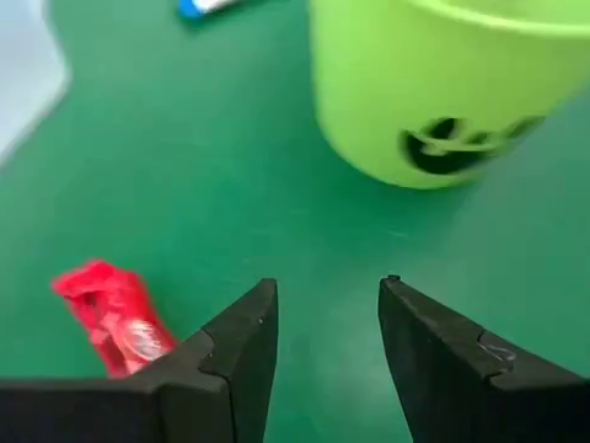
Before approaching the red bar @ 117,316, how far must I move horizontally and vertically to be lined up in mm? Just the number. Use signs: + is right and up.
(-84, -38)

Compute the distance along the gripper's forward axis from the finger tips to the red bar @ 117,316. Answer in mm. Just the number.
47

